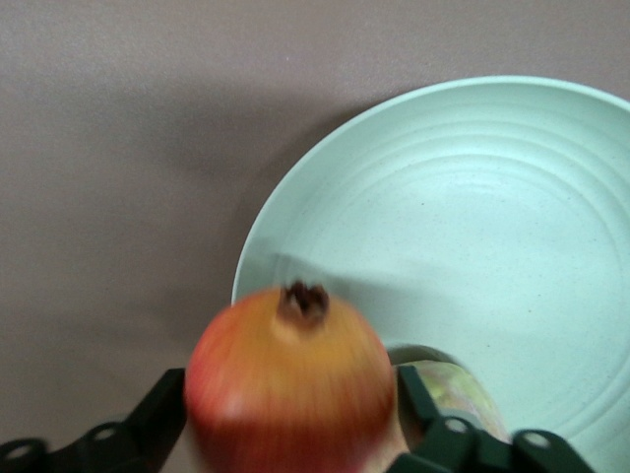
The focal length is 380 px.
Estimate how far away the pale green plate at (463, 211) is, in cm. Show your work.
Physical size ≈ 13.3 cm
Edge pixels: (439, 349), (567, 83)
Size in pixels = √((567 − 439)² + (349 − 83)²) = 295 px
Distance = focal length × physical size / size in pixels = 380 × 13.3 / 295 = 17.1 cm
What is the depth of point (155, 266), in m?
0.200
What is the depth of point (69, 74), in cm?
17.7
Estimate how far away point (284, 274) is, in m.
0.187
